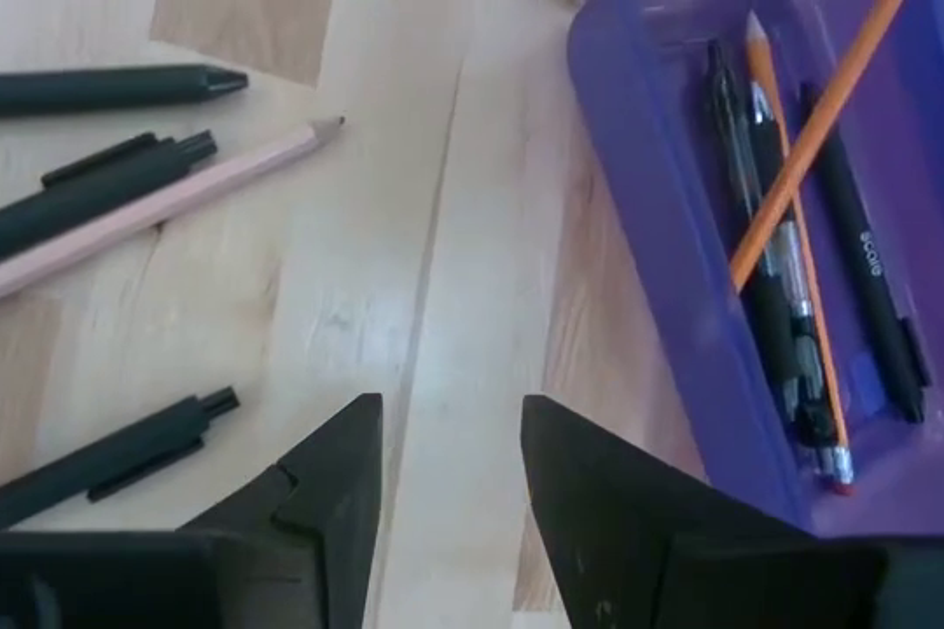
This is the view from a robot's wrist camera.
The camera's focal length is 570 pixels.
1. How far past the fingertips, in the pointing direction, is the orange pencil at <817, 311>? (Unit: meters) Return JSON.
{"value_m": 0.103}
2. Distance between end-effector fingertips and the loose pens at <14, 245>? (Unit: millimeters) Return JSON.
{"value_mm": 112}
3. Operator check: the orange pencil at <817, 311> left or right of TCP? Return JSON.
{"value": "right"}
